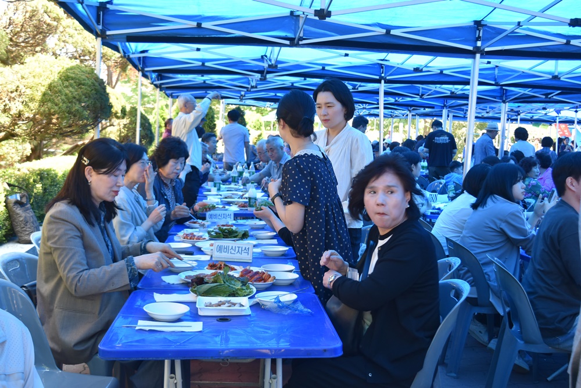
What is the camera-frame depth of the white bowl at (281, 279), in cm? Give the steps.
Edge pixels: (271, 275), (298, 276)
True size across the view ≈ 12.6 cm
Size in pixels = sqrt((298 - 271)^2 + (276 - 275)^2) = 27 px
Focal length ≈ 680 px
Depth = focal length * true size / size in pixels = 680 * 12.6 / 27 = 317.3 cm
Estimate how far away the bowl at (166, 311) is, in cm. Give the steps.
Edge pixels: (144, 309), (189, 309)
True size across the view ≈ 16.6 cm
Size in pixels = 189 - 144 = 45 px
Depth = focal length * true size / size in pixels = 680 * 16.6 / 45 = 250.8 cm
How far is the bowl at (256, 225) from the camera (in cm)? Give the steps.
Edge pixels: (247, 225), (266, 223)
True size across the view ≈ 12.8 cm
Size in pixels = sqrt((266 - 247)^2 + (225 - 223)^2) = 19 px
Depth = focal length * true size / size in pixels = 680 * 12.8 / 19 = 458.1 cm
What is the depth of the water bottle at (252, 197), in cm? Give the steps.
Edge pixels: (251, 184), (253, 208)
True size across the view ≈ 20.0 cm
Size in pixels = sqrt((253 - 251)^2 + (208 - 184)^2) = 24 px
Depth = focal length * true size / size in pixels = 680 * 20.0 / 24 = 566.7 cm
